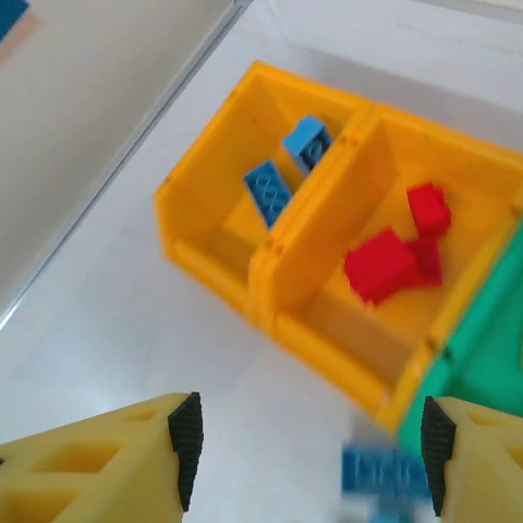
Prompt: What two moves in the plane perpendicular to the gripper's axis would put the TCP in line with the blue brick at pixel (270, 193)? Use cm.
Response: 3.5 cm left, then 4.1 cm down.

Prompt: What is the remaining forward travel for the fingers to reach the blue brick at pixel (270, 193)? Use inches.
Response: 11.3 in.

